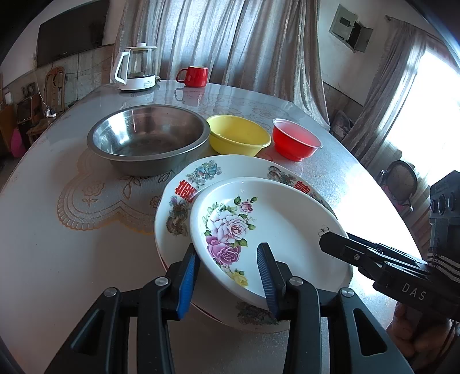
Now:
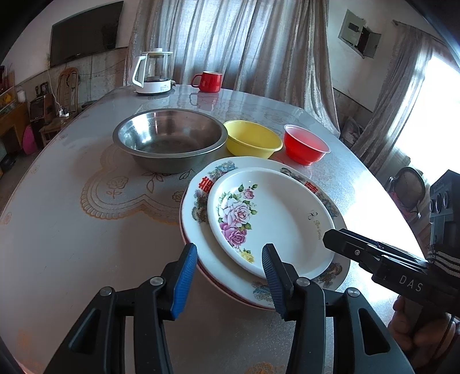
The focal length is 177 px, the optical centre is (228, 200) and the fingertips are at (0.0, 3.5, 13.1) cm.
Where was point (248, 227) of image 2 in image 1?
[243, 244]
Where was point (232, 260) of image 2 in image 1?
[216, 280]
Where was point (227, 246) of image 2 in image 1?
[212, 265]
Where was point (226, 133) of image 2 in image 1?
[208, 129]
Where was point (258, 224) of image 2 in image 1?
[255, 239]
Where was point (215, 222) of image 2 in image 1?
[198, 235]
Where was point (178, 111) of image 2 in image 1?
[157, 107]
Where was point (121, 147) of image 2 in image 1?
[95, 151]
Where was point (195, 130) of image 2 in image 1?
[176, 126]
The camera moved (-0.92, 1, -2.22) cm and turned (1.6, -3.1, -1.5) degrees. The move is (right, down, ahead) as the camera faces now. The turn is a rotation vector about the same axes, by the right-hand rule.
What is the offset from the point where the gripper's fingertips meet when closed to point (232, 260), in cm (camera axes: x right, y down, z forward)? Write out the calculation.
Match in image 1: (216, 280)
Lens distortion: too large to triangulate
Depth by eye: about 13.9 cm
Right of the camera: about 0.3 cm
Down from the camera: about 4.9 cm
Offset = (right, down, depth) - fingertips = (0.3, 4.9, 13.9) - (0.0, 3.5, 13.1) = (0.3, 1.4, 0.8) cm
Between the fingers? maybe
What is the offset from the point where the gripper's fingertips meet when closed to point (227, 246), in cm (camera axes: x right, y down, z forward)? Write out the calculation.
Match in image 1: (212, 265)
Lens distortion: small
Without the rotation = (212, 265) rotated by (-1.6, 3.1, 1.5) degrees = (220, 270)
Disparity in y = 270 - 246 = 24 px
Pixels from centre = 270 - 200 = 70 px
Depth = (focal length * move down - pixels from centre * move ahead) / disparity = (177 * 1 - 70 * (-2.22)) / 24 = (177 - (-155.4)) / 24 = 332.4 / 24 = 13.8 cm
Right of the camera = (x - centre x) * depth / focal length = (227 - 228) * 13.8 / 177 = -0.1 cm
Down from the camera = (y - centre y) * depth / focal length = (246 - 200) * 13.8 / 177 = 3.6 cm
Offset = (right, down, depth) - fingertips = (-0.1, 3.6, 13.8) - (0.0, 3.5, 13.1) = (-0.1, 0.1, 0.7) cm
Between the fingers? maybe
